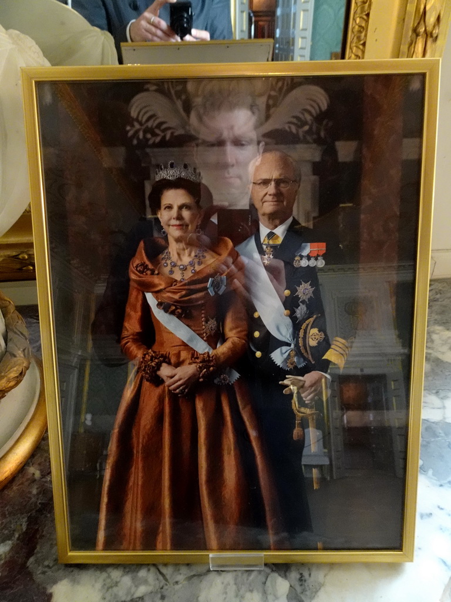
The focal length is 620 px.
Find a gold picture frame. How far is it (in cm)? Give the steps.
Pixel: (354, 286)
Edges: (177, 66), (340, 561)
Apparent size = sqrt((340 - 177)**2 + (561 - 66)**2) = 521 px
Real size ~ 43.6 cm
Distance = focal length * real size / apparent size = 620 * 43.6 / 521 = 51.9 cm
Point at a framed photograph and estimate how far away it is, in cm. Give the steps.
Pixel: (232, 308)
Edges: (232, 66), (239, 565)
Apparent size = sqrt((239 - 232)**2 + (565 - 66)**2) = 499 px
Real size ~ 42.4 cm
Distance = focal length * real size / apparent size = 620 * 42.4 / 499 = 52.7 cm
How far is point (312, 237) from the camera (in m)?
0.521
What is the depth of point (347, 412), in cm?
54.5
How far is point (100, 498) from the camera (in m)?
0.550
